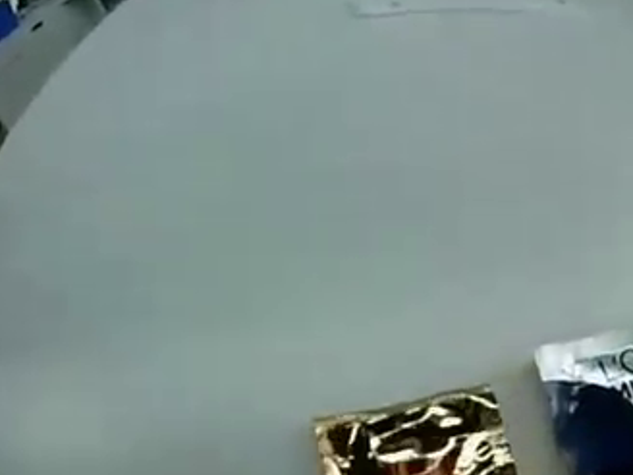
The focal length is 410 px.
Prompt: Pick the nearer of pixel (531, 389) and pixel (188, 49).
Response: Pixel (531, 389).

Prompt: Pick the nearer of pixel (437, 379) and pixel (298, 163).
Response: Pixel (437, 379).

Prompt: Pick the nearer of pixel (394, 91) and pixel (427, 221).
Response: Pixel (427, 221).

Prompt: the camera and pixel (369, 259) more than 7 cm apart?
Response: Yes.

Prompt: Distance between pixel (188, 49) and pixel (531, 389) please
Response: 42.7 cm.

